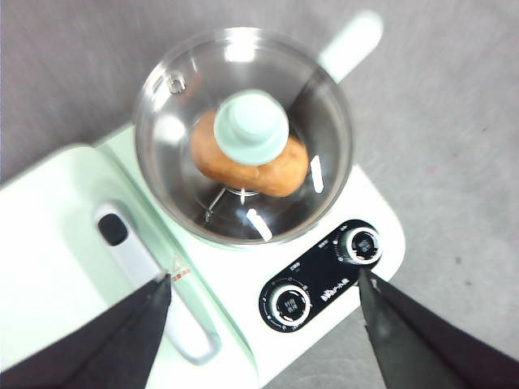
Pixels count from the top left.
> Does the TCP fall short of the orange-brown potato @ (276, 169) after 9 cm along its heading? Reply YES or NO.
YES
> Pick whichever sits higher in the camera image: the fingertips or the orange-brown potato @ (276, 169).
the orange-brown potato @ (276, 169)
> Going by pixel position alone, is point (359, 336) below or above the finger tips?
below
